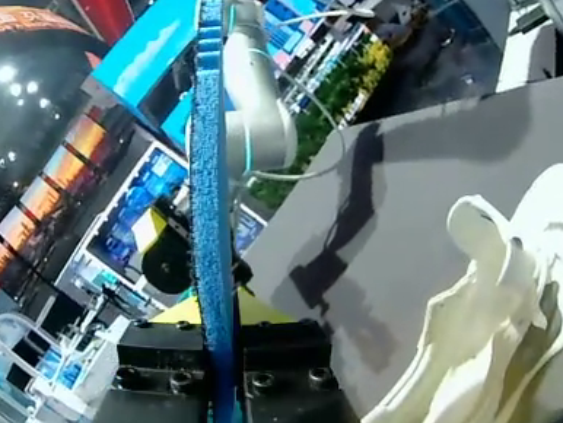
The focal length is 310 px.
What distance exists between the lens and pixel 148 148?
5782mm

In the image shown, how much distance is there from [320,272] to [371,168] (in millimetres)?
251

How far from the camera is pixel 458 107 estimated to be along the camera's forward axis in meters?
0.478

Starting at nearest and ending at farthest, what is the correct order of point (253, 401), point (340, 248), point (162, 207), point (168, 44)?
point (253, 401)
point (162, 207)
point (340, 248)
point (168, 44)

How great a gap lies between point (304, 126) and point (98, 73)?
1.737 meters

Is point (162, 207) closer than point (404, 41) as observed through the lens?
Yes

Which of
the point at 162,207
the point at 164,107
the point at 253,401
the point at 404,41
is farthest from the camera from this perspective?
the point at 404,41

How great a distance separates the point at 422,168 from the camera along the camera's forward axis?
493 mm

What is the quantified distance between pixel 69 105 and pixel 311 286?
22.118 feet

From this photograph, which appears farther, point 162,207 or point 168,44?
point 168,44

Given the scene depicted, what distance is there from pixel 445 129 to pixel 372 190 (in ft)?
0.621

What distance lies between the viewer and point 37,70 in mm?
3652

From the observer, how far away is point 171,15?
2.021 meters

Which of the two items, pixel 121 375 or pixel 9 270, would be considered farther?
pixel 9 270

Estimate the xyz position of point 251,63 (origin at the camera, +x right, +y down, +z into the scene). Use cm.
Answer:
(-4.9, -26.7, 51.3)

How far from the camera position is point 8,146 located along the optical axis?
13.500ft

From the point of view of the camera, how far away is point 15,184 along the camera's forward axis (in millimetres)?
4893

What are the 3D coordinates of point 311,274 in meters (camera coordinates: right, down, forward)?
(0.060, 0.124, 0.594)

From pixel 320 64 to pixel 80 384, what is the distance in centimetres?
564.6

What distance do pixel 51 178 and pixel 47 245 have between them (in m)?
1.483

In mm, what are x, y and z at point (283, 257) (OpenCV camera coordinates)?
(6, 112, 749)

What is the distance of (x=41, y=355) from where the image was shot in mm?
4020

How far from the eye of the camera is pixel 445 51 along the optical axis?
2246 millimetres
